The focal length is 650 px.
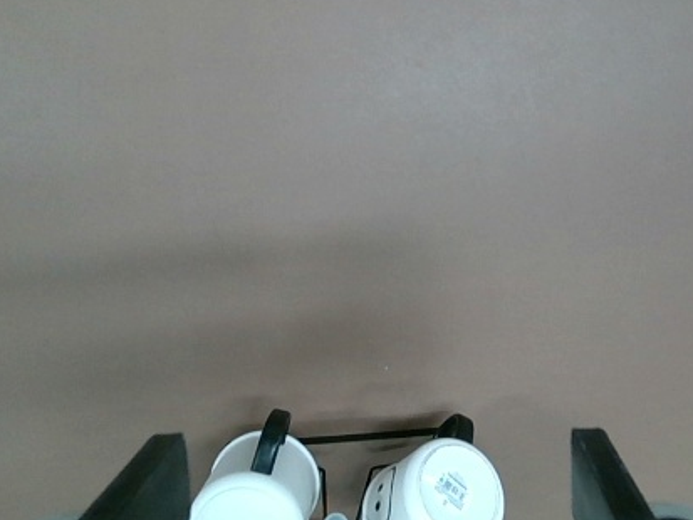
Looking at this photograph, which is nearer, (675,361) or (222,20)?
(222,20)

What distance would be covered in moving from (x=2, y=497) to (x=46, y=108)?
0.370 m

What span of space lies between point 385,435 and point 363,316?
0.118 metres

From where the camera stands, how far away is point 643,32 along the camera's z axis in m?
0.558

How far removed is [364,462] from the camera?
648 mm

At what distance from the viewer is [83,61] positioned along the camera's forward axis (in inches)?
23.32

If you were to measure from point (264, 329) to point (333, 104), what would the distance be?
0.220 m

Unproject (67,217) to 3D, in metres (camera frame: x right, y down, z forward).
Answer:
(-0.251, -0.041, 0.621)

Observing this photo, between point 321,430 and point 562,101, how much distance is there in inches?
15.27

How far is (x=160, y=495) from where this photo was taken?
14.2cm

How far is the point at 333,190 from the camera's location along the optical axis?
60.2 centimetres

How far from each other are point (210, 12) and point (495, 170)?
29.4 cm

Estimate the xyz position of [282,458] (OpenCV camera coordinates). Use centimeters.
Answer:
(-4.8, 15.5, 53.3)

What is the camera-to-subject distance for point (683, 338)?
24.07 inches

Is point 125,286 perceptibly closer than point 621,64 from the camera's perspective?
No

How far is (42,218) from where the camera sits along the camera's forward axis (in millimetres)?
622

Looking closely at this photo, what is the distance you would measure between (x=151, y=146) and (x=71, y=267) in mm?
135

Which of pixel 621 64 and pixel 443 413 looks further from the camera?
pixel 443 413

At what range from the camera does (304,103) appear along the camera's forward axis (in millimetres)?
589

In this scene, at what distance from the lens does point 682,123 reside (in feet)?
1.875

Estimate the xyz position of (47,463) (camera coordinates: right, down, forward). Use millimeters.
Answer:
(-279, 191, 665)
